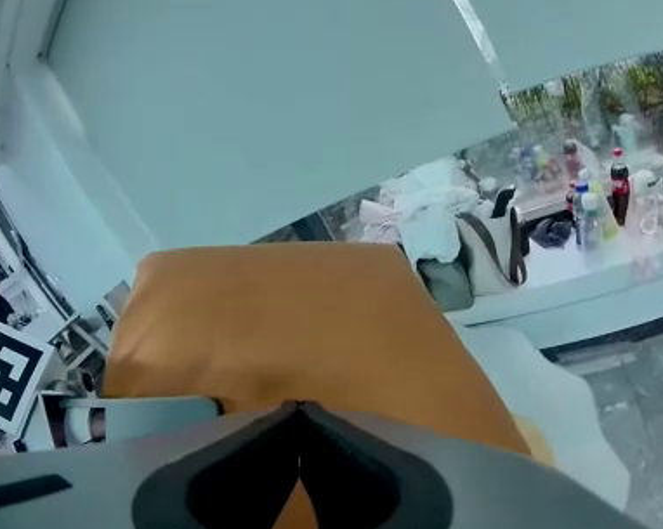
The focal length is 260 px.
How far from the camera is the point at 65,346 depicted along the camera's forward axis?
66.48 inches

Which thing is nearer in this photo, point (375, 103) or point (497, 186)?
point (375, 103)

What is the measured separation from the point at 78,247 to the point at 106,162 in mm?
737

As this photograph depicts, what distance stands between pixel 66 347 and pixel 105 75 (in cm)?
244.7

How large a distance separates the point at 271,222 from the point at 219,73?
614 millimetres

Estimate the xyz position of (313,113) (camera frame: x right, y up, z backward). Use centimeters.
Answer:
(-5.1, 49.5, -79.0)

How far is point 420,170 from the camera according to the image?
1.095 metres

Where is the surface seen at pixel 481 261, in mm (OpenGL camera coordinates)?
(413, 12, -679)

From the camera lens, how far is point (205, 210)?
1.126 meters

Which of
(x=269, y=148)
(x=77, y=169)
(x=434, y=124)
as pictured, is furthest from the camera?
(x=77, y=169)

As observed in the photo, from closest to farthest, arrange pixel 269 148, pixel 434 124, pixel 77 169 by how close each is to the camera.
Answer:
pixel 434 124
pixel 269 148
pixel 77 169

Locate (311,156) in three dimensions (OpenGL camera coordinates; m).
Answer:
(-0.064, 0.375, -0.871)

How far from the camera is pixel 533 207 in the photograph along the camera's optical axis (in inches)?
34.86

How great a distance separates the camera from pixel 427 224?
0.716 m

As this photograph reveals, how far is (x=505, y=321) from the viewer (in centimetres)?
74.6

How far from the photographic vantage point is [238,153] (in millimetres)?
932

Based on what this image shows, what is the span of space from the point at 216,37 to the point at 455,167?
1067 mm

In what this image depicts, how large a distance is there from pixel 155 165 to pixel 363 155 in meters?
0.997

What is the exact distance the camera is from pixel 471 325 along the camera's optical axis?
2.564 ft

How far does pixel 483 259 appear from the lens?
2.213 feet

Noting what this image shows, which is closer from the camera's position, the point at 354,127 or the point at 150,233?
the point at 354,127

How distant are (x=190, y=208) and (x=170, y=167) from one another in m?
0.221

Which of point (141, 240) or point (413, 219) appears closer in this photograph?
point (413, 219)
